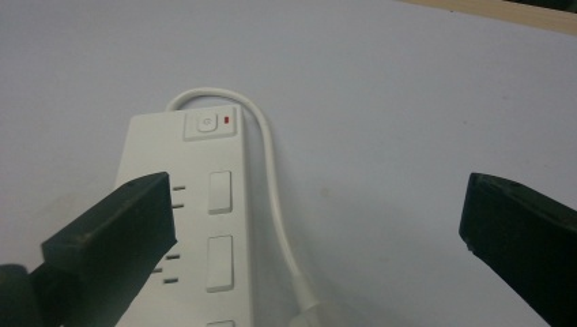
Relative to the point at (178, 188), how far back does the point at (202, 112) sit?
3.2 cm
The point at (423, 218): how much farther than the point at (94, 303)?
14.0 cm
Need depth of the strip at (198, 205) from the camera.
18.2 cm
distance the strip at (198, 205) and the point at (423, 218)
15.0 cm
